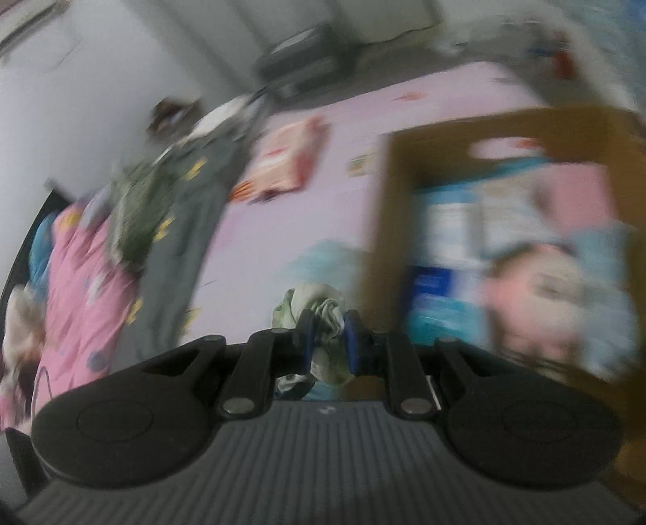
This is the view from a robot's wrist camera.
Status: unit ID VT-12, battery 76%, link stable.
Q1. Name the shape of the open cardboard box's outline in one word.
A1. Rectangular

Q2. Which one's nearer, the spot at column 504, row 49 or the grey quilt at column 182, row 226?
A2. The grey quilt at column 182, row 226

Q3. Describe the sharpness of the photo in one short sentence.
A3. The scene is blurry, while the gripper in the foreground looks sharper.

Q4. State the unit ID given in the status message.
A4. The unit ID is VT-12.

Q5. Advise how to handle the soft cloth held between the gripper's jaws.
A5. Keep a gentle but steady grip so the cloth doesn't slip or snag.

